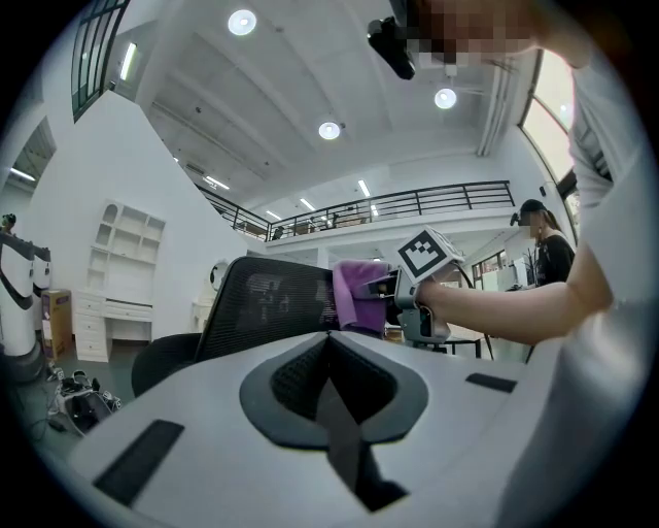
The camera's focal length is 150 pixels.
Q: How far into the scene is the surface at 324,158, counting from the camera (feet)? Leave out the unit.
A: 16.0
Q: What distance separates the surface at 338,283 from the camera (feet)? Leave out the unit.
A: 1.0
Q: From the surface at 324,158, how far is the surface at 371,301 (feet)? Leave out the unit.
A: 19.1
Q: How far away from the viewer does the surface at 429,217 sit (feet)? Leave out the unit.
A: 9.7
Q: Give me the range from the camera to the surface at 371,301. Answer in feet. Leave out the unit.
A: 0.9
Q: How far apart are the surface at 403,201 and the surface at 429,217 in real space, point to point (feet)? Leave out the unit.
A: 3.6
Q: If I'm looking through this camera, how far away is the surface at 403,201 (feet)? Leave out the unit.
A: 12.6
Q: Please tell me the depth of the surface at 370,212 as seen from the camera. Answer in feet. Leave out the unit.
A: 13.3
